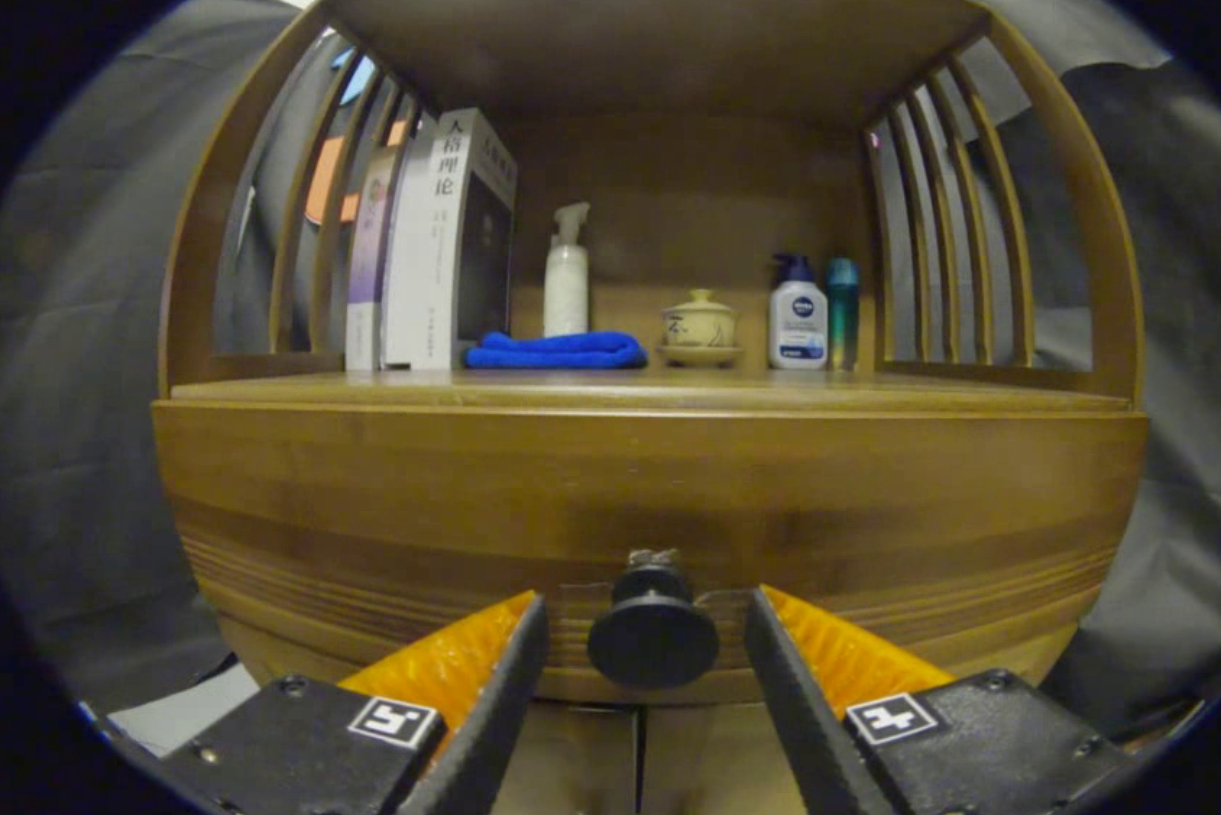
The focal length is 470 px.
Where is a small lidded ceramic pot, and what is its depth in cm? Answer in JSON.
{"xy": [699, 324], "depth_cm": 41.7}
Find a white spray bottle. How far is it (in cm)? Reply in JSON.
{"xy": [567, 274], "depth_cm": 44.0}
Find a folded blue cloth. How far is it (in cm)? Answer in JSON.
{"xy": [560, 352], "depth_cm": 35.3}
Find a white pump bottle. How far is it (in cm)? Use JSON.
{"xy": [797, 316], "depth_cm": 45.2}
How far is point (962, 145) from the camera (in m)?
0.259
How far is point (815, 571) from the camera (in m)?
0.151
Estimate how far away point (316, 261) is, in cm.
28.6
